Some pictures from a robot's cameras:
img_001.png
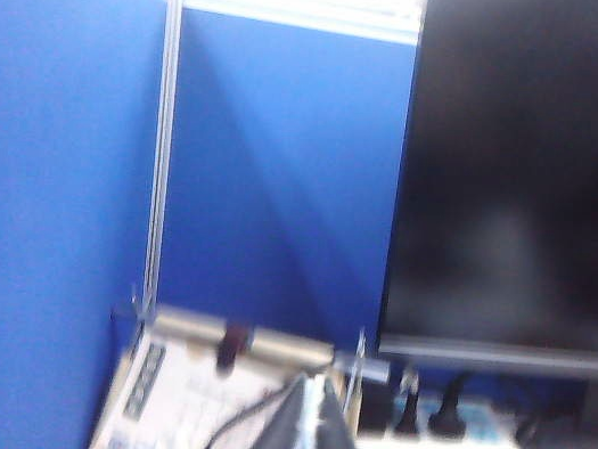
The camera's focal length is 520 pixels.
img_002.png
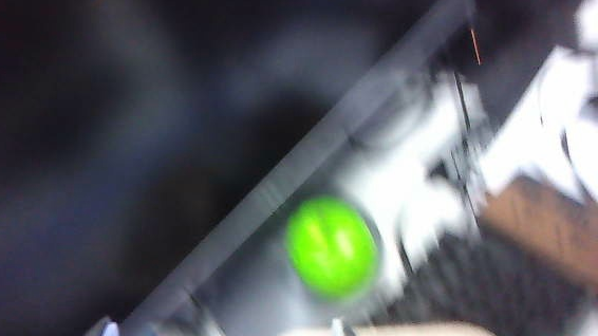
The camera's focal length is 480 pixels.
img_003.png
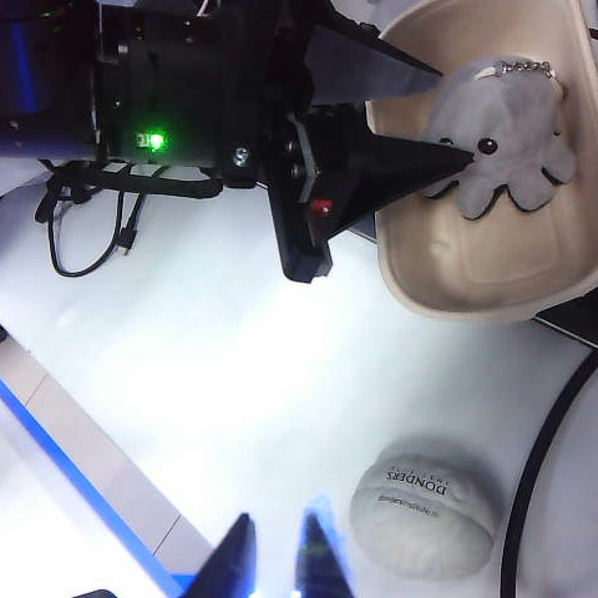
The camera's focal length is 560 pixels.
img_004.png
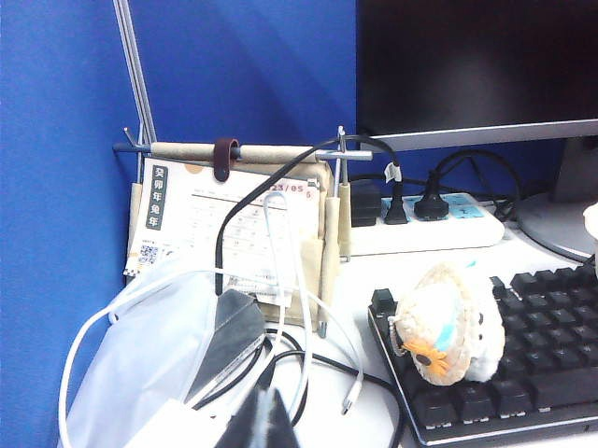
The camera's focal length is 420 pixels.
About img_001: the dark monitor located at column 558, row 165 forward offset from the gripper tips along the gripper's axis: 35 centimetres
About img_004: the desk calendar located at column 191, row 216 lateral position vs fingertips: left: 10 centimetres
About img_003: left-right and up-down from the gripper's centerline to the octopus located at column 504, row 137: right: 9 centimetres / up: 0 centimetres
